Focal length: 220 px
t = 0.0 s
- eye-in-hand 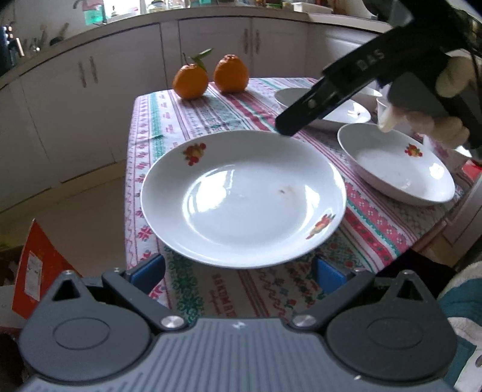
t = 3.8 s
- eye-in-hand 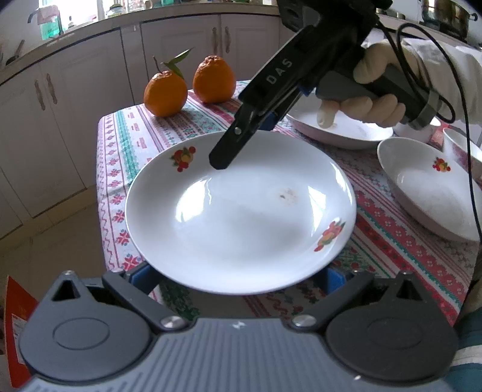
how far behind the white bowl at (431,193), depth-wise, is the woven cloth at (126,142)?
about 9 cm
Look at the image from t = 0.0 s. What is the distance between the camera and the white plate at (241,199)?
about 22 cm
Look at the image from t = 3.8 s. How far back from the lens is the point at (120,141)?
about 30 cm
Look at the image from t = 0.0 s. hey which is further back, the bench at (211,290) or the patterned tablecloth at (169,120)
the patterned tablecloth
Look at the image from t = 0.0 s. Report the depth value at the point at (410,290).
about 7 cm
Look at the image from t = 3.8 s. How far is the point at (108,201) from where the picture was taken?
about 21 cm
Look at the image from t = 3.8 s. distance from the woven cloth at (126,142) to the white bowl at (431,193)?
about 42 cm
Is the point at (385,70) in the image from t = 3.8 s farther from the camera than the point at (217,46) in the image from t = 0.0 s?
no
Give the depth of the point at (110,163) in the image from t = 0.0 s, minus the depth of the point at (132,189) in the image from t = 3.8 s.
92 cm
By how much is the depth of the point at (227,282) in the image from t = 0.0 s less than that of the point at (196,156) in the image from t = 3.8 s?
6 cm
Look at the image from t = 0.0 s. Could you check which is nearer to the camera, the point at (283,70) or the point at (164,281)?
the point at (164,281)
